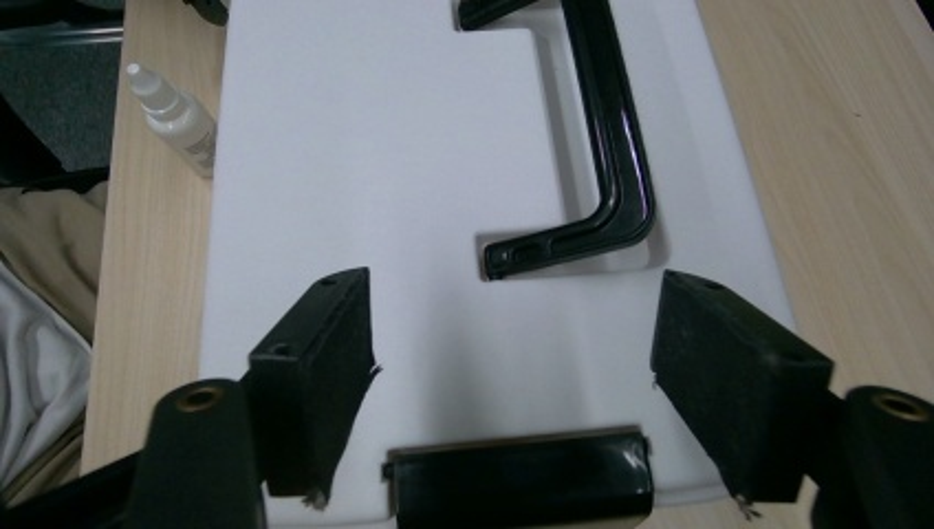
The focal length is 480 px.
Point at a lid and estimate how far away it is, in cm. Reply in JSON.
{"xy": [364, 166], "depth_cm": 15.4}
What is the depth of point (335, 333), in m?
0.078
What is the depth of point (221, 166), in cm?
15.3
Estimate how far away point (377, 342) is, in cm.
13.7
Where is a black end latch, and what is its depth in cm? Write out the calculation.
Location: (514, 481)
Edges: (391, 498), (649, 470)
Span in the image = √((649 − 391)² + (498 − 470)²) = 260 px
Actual span ≈ 6.7 cm
Distance = focal length × actual span ÷ span in the image = 480 × 6.7 ÷ 260 = 12.4 cm
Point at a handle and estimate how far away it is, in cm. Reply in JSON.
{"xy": [600, 166], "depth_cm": 13.7}
